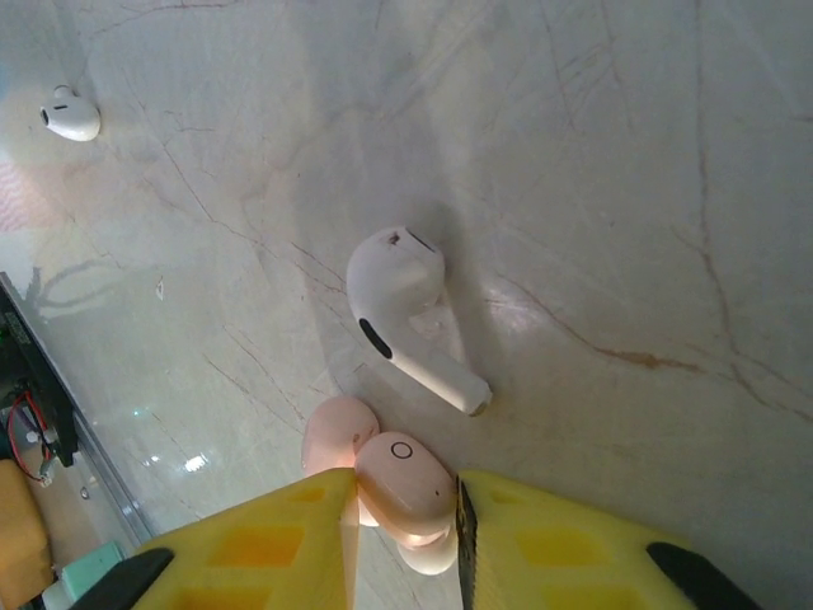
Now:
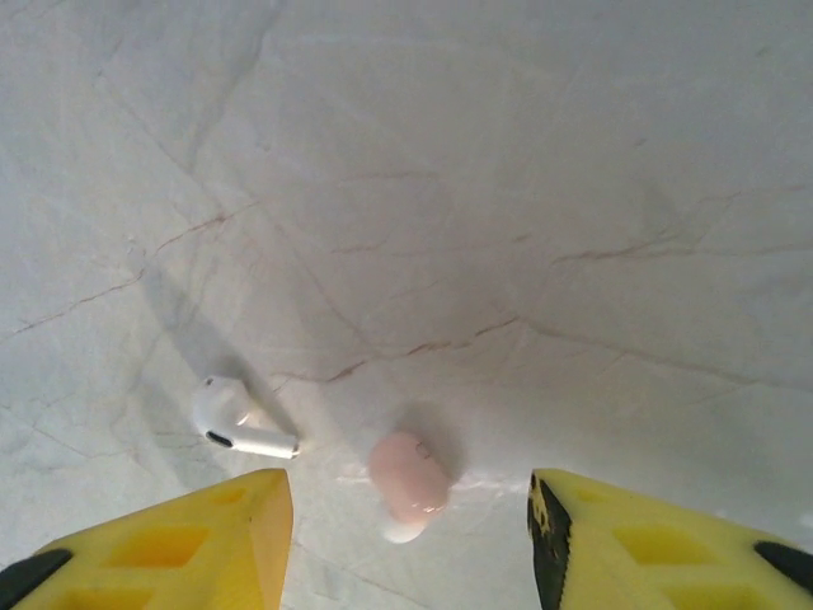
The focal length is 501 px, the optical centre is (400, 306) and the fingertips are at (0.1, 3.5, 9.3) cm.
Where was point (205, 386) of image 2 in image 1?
[385, 243]
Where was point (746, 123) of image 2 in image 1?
out of view
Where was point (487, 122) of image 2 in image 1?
out of view
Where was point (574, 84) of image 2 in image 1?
out of view
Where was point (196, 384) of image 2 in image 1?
[372, 230]
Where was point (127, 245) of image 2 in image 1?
out of view
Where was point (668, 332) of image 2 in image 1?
out of view
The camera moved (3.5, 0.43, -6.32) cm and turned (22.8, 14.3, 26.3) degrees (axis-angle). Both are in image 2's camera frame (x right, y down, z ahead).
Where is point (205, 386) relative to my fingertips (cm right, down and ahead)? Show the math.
Same point in image 1: (385, 243)
Lens distortion: small
With the camera's turn undone = (385, 243) rotated by (-22.8, -14.3, -26.3) degrees = (275, 487)
Shift in y = 487 - 386 = 101 px
Pixels from centre = 487 - 306 = 181 px
Depth = (focal length × move down - pixels from centre × move ahead) / shift = (501 × 0.43 - 181 × (-6.32)) / 101 = (215.43 - (-1143.92)) / 101 = 1359.35 / 101 = 13.5 cm
Right of the camera = (x - centre x) × depth / focal length = (205 - 400) × 13.5 / 501 = -5.3 cm
Down from the camera = (y - centre y) × depth / focal length = (386 - 306) × 13.5 / 501 = 2.2 cm
Offset = (right, down, depth) - fingertips = (-5.3, 2.2, 13.5) - (0.1, 3.5, 9.3) = (-5.4, -1.3, 4.2) cm
If I closed now, would that point be between the fingertips? no
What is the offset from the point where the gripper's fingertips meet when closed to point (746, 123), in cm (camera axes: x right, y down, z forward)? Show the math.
Same point in image 1: out of view, so can't triangulate
Depth ≈ 8.8 cm
Right of the camera = (x - centre x) × depth / focal length = (746 - 400) × 8.8 / 501 = 6.1 cm
Down from the camera = (y - centre y) × depth / focal length = (123 - 306) × 8.8 / 501 = -3.2 cm
Offset = (right, down, depth) - fingertips = (6.1, -3.2, 8.8) - (0.1, 3.5, 9.3) = (6.0, -6.7, -0.5) cm
If I closed now, would that point be between the fingertips? no
